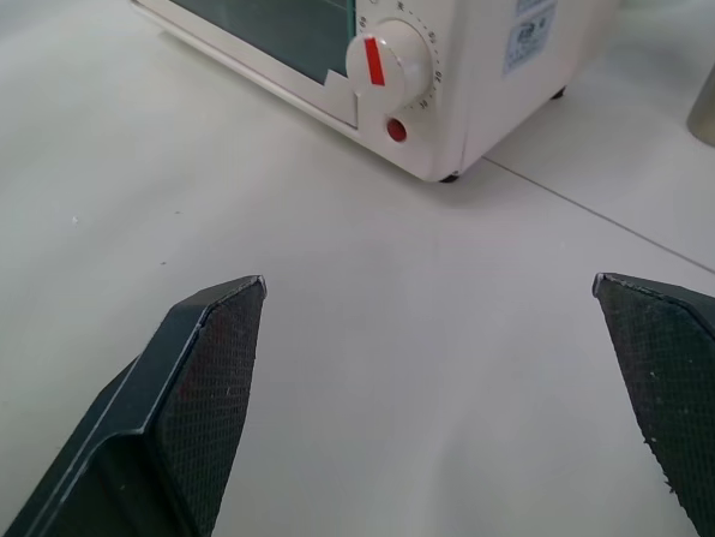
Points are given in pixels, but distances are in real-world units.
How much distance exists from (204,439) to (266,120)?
29.0 cm

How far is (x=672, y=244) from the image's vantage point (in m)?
0.250

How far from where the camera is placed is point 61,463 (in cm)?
5.5

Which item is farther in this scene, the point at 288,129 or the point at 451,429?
the point at 288,129

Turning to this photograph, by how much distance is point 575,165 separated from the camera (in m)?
0.290

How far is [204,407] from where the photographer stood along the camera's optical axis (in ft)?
0.229

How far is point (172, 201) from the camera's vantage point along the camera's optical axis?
0.281m

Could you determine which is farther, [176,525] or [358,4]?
[358,4]

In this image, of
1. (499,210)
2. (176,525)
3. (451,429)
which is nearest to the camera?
(176,525)

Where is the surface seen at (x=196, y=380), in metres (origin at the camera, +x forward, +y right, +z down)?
(0.068, -0.023, 0.016)

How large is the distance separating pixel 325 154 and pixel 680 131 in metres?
0.241

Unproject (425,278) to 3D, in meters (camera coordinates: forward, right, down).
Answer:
(0.237, 0.034, 0.005)

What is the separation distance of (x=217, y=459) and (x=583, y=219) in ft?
0.807

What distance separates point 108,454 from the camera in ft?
0.185

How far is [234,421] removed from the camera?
82 mm

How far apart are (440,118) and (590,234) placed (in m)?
0.107

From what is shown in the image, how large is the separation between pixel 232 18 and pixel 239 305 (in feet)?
0.882

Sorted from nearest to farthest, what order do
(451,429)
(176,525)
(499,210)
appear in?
1. (176,525)
2. (451,429)
3. (499,210)

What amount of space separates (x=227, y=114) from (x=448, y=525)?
0.951 ft

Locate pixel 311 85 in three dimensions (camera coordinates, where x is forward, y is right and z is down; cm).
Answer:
(27.3, -2.7, -10.6)

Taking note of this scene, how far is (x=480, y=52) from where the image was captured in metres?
0.211

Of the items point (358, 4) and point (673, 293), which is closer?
point (673, 293)

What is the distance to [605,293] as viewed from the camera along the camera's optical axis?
9.7 centimetres
